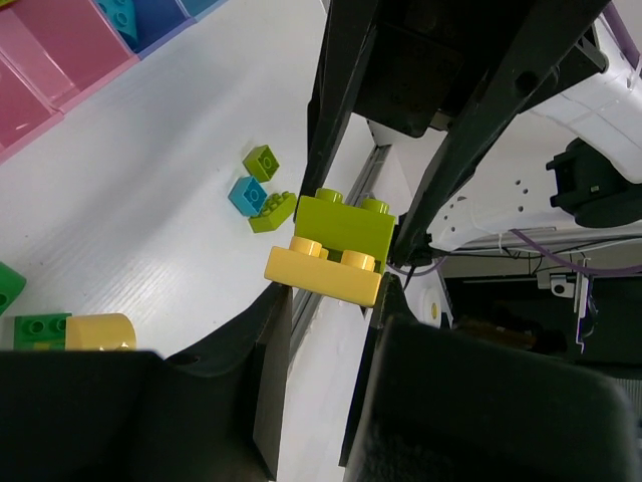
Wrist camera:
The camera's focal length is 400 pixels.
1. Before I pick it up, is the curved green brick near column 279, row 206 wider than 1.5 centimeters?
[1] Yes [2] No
[1]
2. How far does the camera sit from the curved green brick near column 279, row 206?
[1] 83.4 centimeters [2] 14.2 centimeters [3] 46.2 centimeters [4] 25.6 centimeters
[3]
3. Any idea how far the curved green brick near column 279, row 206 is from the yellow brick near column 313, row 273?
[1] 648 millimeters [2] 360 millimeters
[2]
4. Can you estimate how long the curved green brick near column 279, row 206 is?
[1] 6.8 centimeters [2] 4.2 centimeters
[1]
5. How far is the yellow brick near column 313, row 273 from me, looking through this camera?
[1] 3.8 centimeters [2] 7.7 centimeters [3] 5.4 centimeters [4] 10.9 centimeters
[4]
